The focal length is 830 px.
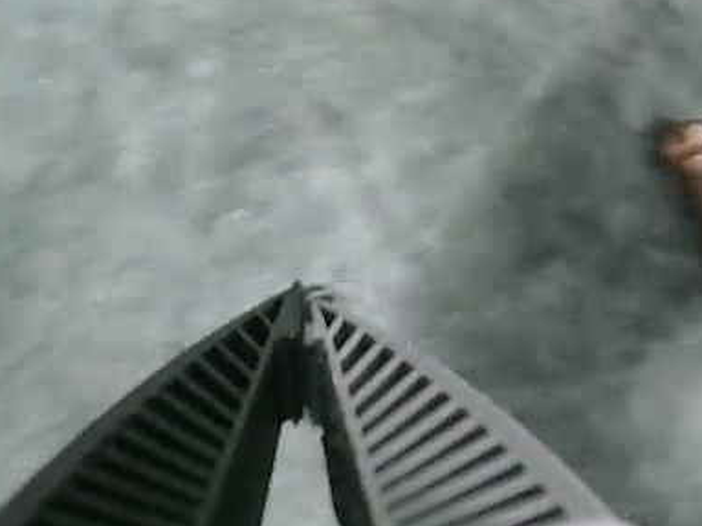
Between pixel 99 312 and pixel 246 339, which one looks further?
pixel 99 312

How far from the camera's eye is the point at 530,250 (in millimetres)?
232

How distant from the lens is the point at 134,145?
0.214m

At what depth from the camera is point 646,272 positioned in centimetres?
23.7

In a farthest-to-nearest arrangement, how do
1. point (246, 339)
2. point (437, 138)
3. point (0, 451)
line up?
point (437, 138) → point (0, 451) → point (246, 339)

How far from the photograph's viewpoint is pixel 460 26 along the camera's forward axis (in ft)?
0.780

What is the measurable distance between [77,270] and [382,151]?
0.086 metres

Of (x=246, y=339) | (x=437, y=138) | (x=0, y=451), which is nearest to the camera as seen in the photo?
(x=246, y=339)

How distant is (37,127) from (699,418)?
194 mm

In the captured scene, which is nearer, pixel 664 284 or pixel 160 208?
pixel 160 208

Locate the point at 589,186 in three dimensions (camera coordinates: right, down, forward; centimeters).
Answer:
(6.8, -2.2, 23.8)

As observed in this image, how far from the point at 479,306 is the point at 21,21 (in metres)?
0.144

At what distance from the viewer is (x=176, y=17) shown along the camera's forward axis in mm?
221

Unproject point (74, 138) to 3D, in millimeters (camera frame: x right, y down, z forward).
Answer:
(-72, -32, 211)

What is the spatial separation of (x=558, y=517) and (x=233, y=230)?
5.72 inches

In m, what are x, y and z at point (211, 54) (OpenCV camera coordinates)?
(-0.038, -0.057, 0.222)

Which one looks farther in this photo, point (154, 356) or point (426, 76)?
point (426, 76)

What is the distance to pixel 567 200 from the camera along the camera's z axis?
0.236 meters

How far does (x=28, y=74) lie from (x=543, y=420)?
0.164 meters

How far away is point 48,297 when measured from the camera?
20.4 cm

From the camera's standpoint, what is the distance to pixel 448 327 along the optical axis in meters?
0.224

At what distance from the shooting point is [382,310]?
22.0cm

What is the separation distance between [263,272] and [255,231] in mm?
11
